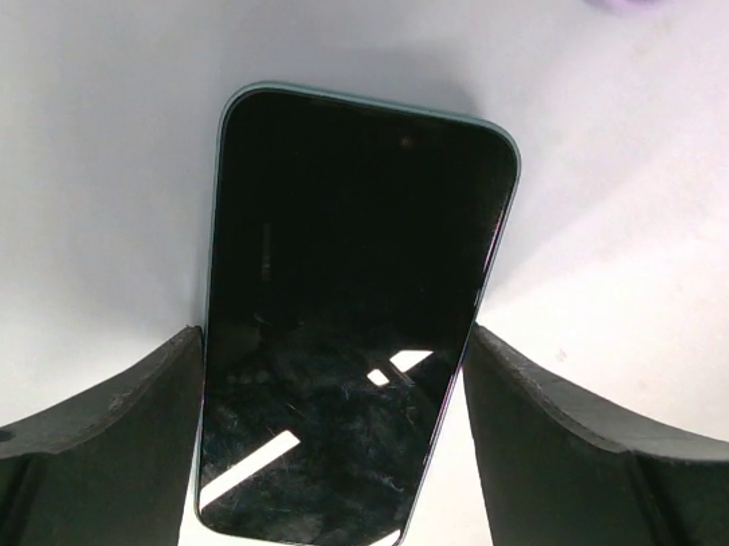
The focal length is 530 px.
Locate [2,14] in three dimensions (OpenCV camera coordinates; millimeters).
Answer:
(-79, -56, 110)

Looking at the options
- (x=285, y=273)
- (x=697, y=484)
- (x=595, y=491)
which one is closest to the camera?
(x=697, y=484)

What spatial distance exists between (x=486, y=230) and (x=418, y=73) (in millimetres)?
44

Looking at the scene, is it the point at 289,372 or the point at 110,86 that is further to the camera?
the point at 289,372

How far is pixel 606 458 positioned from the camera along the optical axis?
7.1 cm

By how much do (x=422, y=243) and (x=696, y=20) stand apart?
0.085 metres

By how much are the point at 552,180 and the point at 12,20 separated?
13.5cm

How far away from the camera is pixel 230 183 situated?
0.127m

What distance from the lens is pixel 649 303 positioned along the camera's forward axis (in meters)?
0.165

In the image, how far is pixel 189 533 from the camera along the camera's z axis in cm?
18.3

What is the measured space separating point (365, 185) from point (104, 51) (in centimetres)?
6.7

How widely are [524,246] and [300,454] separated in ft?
0.308

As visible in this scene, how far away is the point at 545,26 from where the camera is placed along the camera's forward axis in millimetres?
126

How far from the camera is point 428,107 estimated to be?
131mm

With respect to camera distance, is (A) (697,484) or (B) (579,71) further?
(B) (579,71)

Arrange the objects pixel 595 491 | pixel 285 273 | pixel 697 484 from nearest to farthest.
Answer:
pixel 697 484 < pixel 595 491 < pixel 285 273

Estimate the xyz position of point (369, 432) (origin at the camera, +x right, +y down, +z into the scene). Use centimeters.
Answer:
(0.1, 5.0, 16.4)

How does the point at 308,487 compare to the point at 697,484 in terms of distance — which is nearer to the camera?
the point at 697,484

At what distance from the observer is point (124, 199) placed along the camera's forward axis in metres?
0.130

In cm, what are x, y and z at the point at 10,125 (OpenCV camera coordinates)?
(-8.4, -3.5, 11.9)

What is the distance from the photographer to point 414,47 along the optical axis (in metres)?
0.125

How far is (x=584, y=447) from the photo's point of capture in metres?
0.077

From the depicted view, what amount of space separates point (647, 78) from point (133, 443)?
14.4 cm
